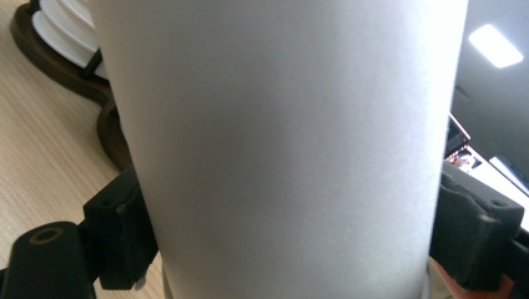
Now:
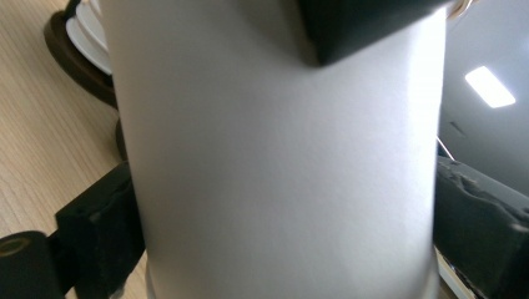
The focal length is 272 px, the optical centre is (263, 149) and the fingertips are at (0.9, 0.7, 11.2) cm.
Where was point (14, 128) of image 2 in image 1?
out of view
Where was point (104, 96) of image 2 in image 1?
[81, 90]
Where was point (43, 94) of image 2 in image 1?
[13, 93]
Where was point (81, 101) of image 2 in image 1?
[57, 98]
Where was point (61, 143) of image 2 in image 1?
[38, 143]
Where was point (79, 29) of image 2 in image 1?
[46, 22]
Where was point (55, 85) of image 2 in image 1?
[27, 83]
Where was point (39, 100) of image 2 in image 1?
[10, 100]
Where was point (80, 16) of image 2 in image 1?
[45, 9]
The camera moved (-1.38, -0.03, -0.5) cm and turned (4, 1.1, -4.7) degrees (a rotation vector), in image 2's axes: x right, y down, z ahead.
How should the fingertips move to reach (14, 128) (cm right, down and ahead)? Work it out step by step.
In image 1: out of view, so can't triangulate
Depth ≈ 14.0 cm
Right of the camera = (x − centre x) × depth ÷ focal length = (14 − 263) × 14.0 ÷ 272 = -12.8 cm
Down from the camera = (y − centre y) × depth ÷ focal length = (128 − 149) × 14.0 ÷ 272 = -1.1 cm
Offset = (right, down, depth) − fingertips = (-12.8, -1.1, 14.0) − (0.9, 0.7, 11.2) = (-13.7, -1.8, 2.8) cm
Would closing now pinch that exact spot? no
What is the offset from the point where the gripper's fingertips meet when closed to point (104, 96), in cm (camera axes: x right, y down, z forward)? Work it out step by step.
In image 1: (81, 90)
Lens distortion: small
Corrected for the turn = (81, 90) rotated by (-4, -1.1, 4.7) degrees = (81, 94)
Shift in x = 81 − 104 = -23 px
Pixels from centre = 81 − 263 = -182 px
Depth = (focal length × move right − pixels from centre × move ahead) ÷ shift = (272 × (-1.38) − (-182) × (-0.5)) ÷ (-23) = (-375.36 − 91) ÷ (-23) = -466.36 ÷ (-23) = 20.3 cm
Right of the camera = (x − centre x) × depth ÷ focal length = (104 − 263) × 20.3 ÷ 272 = -11.9 cm
Down from the camera = (y − centre y) × depth ÷ focal length = (96 − 149) × 20.3 ÷ 272 = -4.0 cm
Offset = (right, down, depth) − fingertips = (-11.9, -4.0, 20.3) − (0.9, 0.7, 11.2) = (-12.8, -4.7, 9.1) cm
Would closing now pinch that exact spot? no
